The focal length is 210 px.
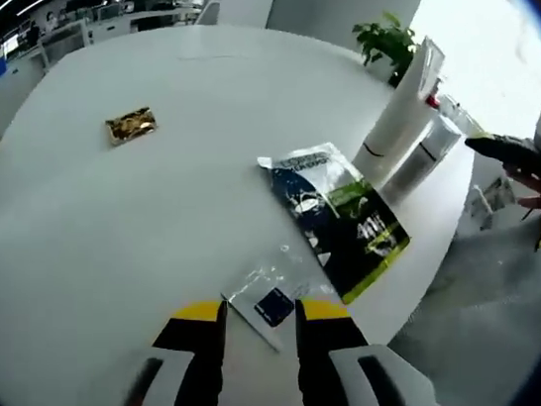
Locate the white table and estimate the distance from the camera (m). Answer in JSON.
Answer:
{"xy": [133, 214], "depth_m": 0.146}

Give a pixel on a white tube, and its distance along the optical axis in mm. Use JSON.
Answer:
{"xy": [399, 112], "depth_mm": 175}

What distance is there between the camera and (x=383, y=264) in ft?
0.578

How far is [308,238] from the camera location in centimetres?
17.2

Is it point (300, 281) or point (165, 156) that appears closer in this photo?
point (300, 281)

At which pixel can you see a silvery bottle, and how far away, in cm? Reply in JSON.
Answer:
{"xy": [425, 155], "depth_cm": 17.3}

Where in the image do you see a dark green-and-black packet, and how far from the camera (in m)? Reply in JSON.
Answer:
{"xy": [340, 214], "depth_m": 0.194}

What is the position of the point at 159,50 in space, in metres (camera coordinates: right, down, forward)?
(-0.287, -0.411, 0.387)

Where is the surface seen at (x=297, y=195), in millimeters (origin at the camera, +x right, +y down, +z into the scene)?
(25, -7, 194)

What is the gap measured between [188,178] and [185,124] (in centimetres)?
8.7

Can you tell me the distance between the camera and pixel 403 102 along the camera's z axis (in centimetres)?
16.5

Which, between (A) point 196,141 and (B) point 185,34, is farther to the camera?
(B) point 185,34

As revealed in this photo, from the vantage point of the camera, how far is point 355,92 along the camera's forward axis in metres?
0.451

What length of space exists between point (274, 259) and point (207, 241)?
0.175ft

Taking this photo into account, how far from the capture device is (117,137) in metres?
0.186

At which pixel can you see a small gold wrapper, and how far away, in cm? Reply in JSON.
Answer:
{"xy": [131, 126], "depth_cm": 20.0}

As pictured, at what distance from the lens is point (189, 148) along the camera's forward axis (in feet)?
0.661

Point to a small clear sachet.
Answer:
[267, 299]

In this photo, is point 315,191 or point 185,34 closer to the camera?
point 315,191

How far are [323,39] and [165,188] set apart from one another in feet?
10.171

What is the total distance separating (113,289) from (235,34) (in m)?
0.879

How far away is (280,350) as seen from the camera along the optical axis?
11.8 centimetres

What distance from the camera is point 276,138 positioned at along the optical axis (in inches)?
9.59
